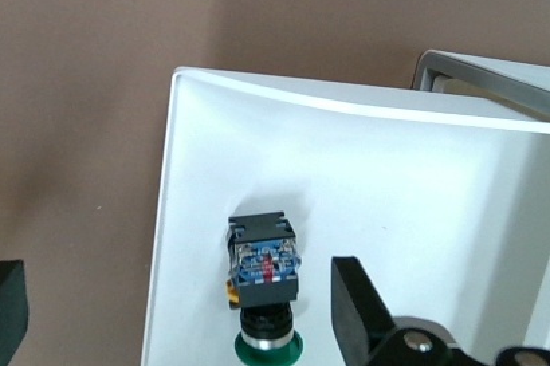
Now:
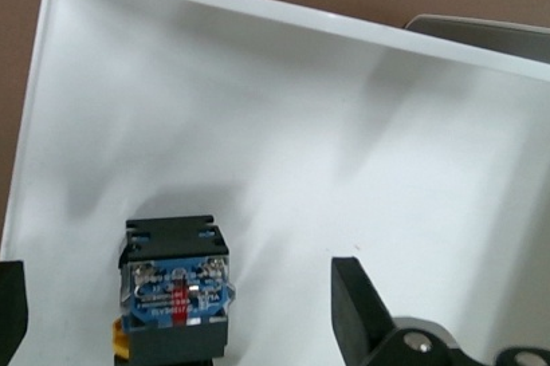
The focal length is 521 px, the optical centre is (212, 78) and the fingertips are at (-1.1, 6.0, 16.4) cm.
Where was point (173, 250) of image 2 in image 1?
[261, 236]
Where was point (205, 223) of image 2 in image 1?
[279, 217]
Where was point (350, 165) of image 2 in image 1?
[375, 176]
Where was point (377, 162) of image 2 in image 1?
[393, 173]
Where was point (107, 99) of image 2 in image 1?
[215, 146]
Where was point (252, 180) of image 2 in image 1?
[309, 188]
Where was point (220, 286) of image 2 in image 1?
[292, 256]
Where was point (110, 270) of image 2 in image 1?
[221, 252]
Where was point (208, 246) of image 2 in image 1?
[282, 232]
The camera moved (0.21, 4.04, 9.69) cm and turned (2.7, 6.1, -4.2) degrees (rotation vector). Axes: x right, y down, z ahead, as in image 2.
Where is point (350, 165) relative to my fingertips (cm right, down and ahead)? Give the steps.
In image 1: (375, 176)
Lens distortion: small
Corrected for the turn = (375, 176) rotated by (-2.7, -6.1, 4.2) degrees = (309, 208)
Parallax in y = 208 − 165 = 43 px
Pixels from centre = 208 − 78 = 130 px
Depth = (focal length × move down − pixels from centre × move ahead) ÷ parallax = (521 × 4.04 − 130 × 9.69) ÷ 43 = (2104.84 − 1259.7) ÷ 43 = 845.14 ÷ 43 = 19.7 cm
Right of the camera = (x − centre x) × depth ÷ focal length = (350 − 212) × 19.7 ÷ 521 = 5.2 cm
Down from the camera = (y − centre y) × depth ÷ focal length = (165 − 78) × 19.7 ÷ 521 = 3.3 cm
Offset = (right, down, depth) − fingertips = (5.2, 3.3, 19.7) − (-1.1, 6.0, 16.4) = (6.3, -2.7, 3.3) cm
Is that point where the fingertips would close? no
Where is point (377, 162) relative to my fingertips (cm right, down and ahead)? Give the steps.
In image 1: (393, 173)
Lens distortion: small
Corrected for the turn = (393, 173) rotated by (-2.7, -6.1, 4.2) degrees = (326, 206)
Parallax in x = 326 − 377 = -51 px
Pixels from centre = 326 − 212 = 114 px
Depth = (focal length × move right − pixels from centre × move ahead) ÷ parallax = (521 × 0.21 − 114 × 9.69) ÷ (-51) = (109.41 − 1104.66) ÷ (-51) = -995.25 ÷ (-51) = 19.5 cm
Right of the camera = (x − centre x) × depth ÷ focal length = (377 − 212) × 19.5 ÷ 521 = 6.2 cm
Down from the camera = (y − centre y) × depth ÷ focal length = (162 − 78) × 19.5 ÷ 521 = 3.1 cm
Offset = (right, down, depth) − fingertips = (6.2, 3.1, 19.5) − (-1.1, 6.0, 16.4) = (7.3, -2.9, 3.1) cm
Is that point where the fingertips would close? no
